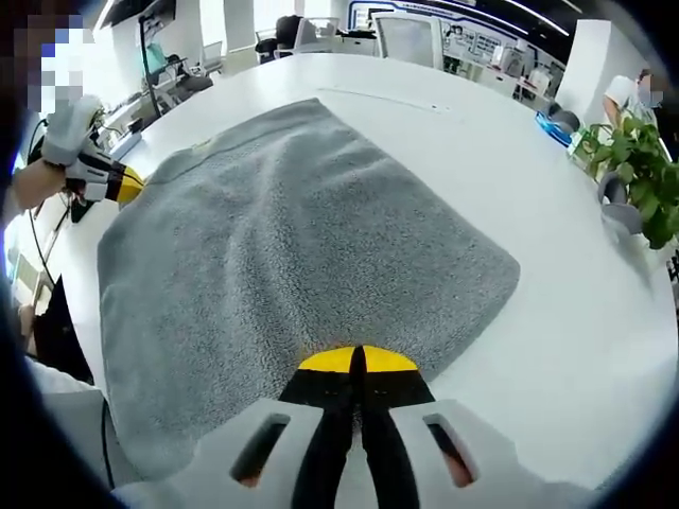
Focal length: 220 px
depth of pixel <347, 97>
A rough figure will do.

I'd say 339 mm.

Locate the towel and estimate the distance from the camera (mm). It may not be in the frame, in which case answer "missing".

<286, 255>, 139 mm

